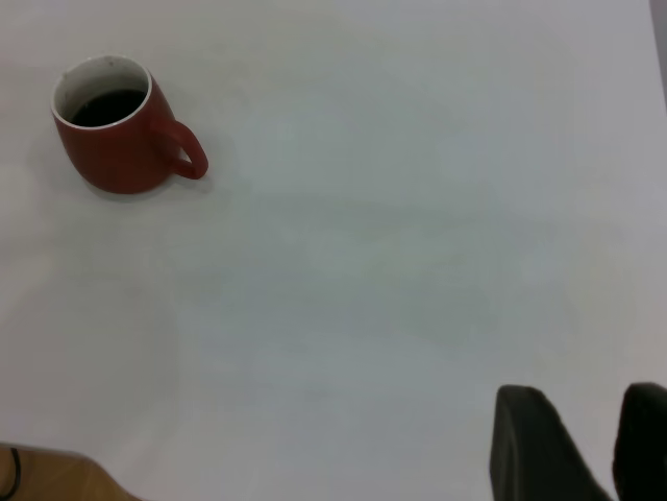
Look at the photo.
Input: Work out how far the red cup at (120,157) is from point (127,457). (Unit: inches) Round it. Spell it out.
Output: nine inches
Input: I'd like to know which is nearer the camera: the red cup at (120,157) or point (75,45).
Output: the red cup at (120,157)
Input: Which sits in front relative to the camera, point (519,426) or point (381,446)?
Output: point (519,426)
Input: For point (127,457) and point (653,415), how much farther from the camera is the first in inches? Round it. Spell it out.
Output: fourteen inches
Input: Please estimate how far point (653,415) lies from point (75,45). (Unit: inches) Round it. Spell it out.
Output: twenty-seven inches
